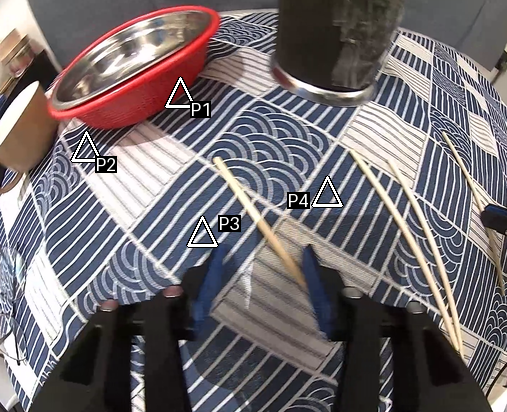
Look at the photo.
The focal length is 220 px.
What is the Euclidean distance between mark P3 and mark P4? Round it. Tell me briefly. Somewhere around 9 cm.
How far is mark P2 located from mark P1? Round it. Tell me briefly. They're about 11 cm apart.
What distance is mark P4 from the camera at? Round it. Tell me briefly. I'd say 14 cm.
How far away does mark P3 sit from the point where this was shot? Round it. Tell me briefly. Maybe 13 cm.
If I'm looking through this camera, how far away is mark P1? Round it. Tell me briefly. 16 cm, roughly.
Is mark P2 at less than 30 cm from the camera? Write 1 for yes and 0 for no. 1
